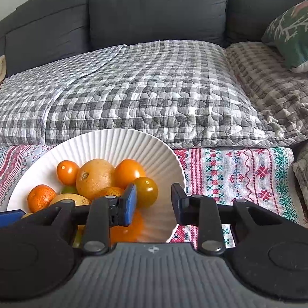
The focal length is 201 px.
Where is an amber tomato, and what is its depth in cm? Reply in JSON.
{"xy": [145, 192], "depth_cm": 17.4}
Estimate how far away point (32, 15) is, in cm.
75.6
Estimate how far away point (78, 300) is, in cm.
3.3
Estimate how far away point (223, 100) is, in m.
0.269
